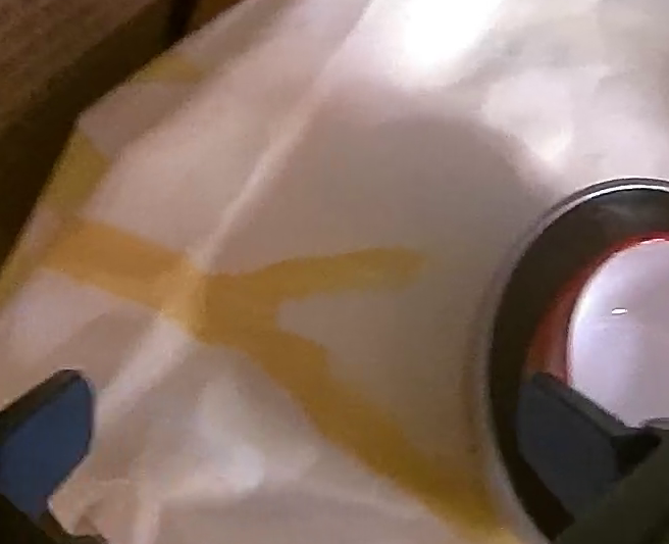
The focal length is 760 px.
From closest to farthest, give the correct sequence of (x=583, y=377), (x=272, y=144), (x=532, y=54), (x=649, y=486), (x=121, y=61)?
(x=649, y=486)
(x=583, y=377)
(x=272, y=144)
(x=121, y=61)
(x=532, y=54)

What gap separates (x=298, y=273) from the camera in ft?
0.707

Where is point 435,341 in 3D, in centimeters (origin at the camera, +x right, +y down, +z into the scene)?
(3.0, 2.1, 22.3)

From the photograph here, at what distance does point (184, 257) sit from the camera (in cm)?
19.5

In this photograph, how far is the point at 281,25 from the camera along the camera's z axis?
21.8 cm

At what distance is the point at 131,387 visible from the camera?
7.49 inches

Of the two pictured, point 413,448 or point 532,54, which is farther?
point 532,54

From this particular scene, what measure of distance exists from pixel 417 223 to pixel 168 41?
4.30 inches

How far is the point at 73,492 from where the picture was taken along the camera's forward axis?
0.179 metres

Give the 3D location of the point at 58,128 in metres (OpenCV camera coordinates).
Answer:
(-0.088, -0.045, 0.228)

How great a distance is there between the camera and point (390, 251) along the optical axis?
0.227 metres

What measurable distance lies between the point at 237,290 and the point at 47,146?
0.081 metres

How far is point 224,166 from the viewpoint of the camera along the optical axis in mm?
201

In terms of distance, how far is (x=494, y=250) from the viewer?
238 millimetres

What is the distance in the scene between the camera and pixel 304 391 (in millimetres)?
210

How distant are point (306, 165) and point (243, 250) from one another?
33 millimetres

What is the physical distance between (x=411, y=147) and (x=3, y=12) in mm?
131

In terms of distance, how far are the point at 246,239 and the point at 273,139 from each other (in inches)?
1.14

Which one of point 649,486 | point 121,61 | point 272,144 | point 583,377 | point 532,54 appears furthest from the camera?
point 532,54

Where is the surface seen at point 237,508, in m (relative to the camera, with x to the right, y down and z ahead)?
(-0.025, 0.063, 0.194)

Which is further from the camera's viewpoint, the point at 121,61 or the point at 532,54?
the point at 532,54

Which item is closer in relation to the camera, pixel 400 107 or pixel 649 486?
pixel 649 486

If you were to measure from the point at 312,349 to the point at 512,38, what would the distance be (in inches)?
5.74
